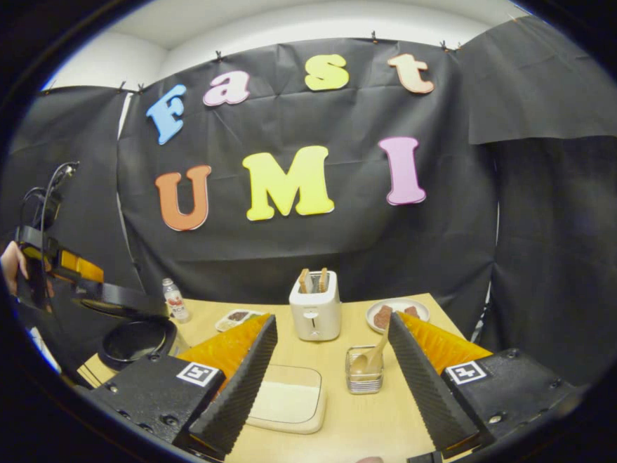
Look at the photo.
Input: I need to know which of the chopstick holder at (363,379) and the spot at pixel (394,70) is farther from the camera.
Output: The spot at pixel (394,70).
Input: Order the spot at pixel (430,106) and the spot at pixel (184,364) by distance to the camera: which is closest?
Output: The spot at pixel (184,364).
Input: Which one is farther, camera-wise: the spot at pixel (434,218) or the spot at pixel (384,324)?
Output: The spot at pixel (434,218).
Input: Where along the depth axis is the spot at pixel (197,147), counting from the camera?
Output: Approximately 870 mm.
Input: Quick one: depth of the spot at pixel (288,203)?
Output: Approximately 886 mm.
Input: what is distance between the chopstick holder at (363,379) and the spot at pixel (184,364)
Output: Approximately 404 mm.
